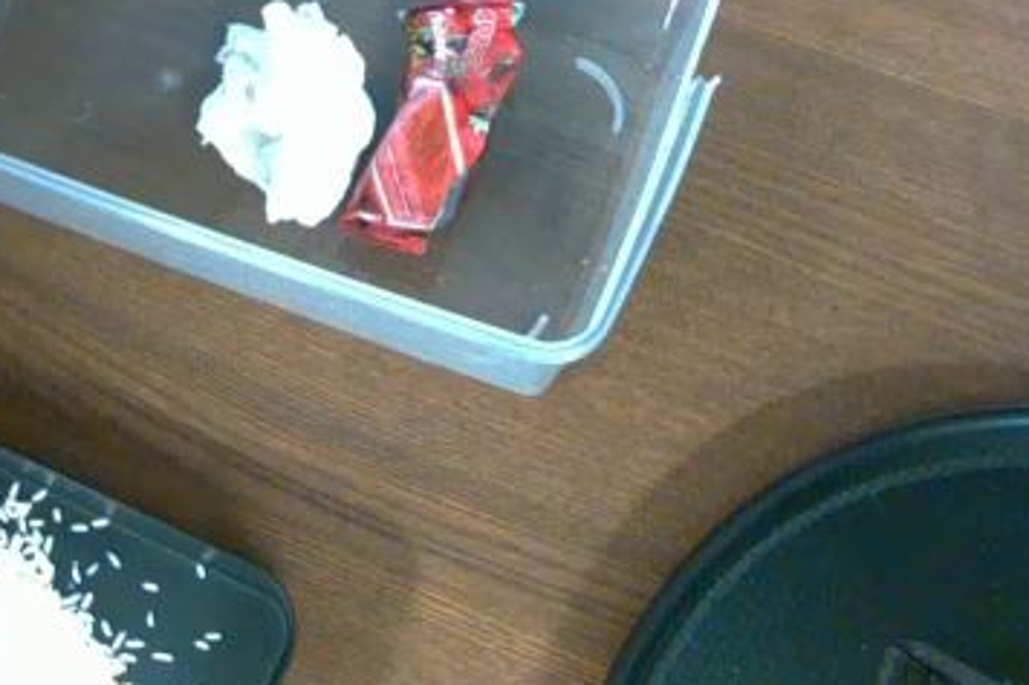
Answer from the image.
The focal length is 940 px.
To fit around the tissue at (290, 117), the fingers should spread 0.068 m.
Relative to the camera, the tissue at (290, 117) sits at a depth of 0.373 m.
